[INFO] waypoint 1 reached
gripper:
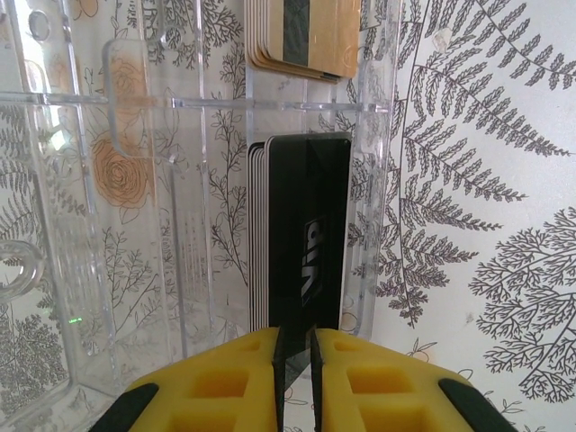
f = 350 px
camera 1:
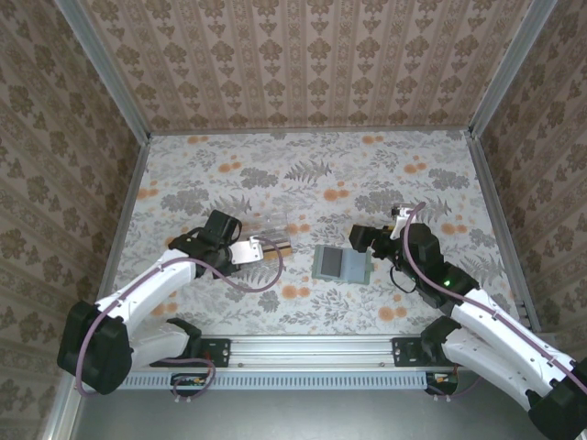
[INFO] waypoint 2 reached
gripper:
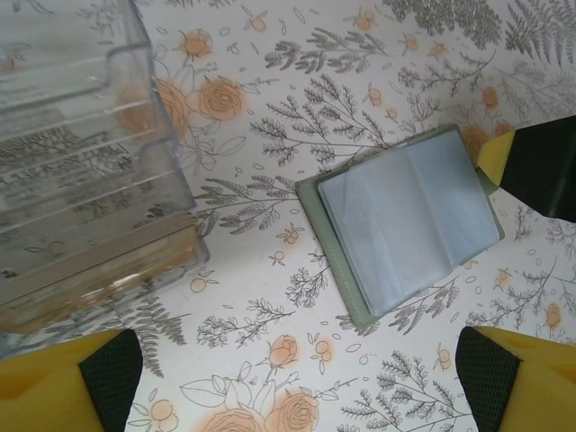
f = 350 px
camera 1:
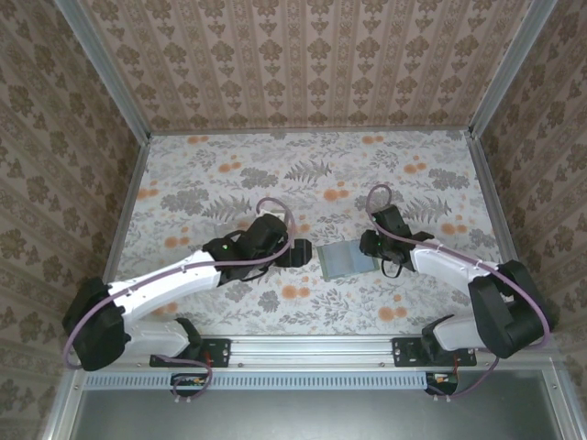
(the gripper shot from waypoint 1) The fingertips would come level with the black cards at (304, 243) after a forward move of 0.026 metres.
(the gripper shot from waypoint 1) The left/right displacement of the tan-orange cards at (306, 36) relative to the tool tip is 0.002 metres right.
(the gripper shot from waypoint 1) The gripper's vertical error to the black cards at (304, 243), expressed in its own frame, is 0.016 metres up.
